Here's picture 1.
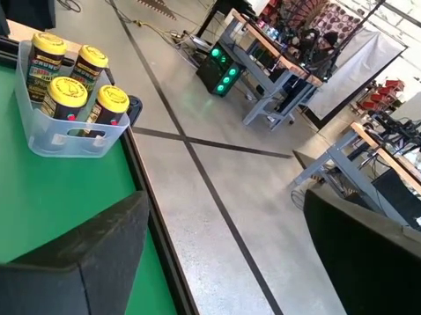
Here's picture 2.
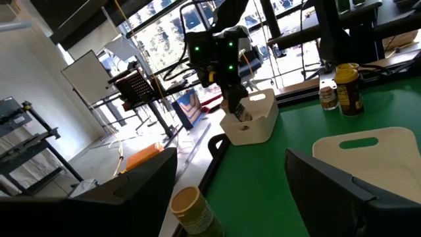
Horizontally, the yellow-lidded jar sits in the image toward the right.
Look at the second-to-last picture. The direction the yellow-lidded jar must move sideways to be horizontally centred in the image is right.
